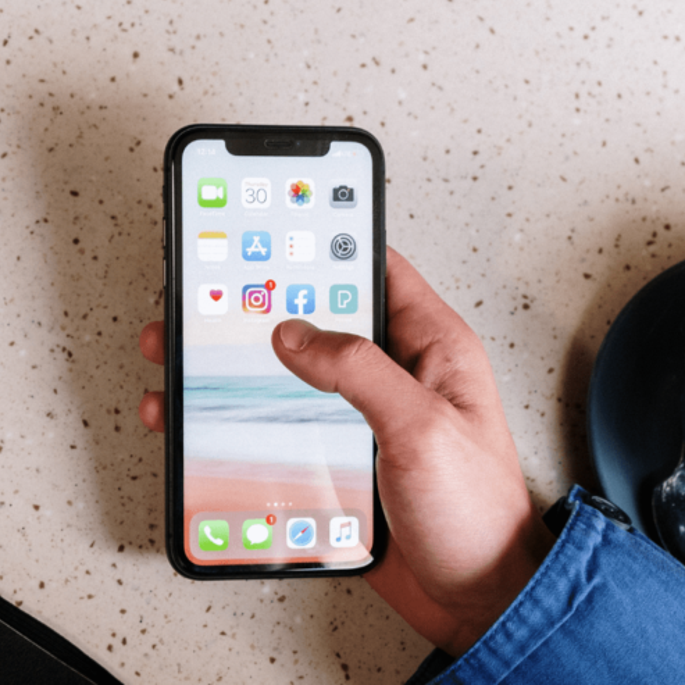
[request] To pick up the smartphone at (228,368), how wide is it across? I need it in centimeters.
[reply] 7.6 centimeters.
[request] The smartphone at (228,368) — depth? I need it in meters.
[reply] 0.325 meters.
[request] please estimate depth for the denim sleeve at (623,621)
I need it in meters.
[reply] 0.293 meters.
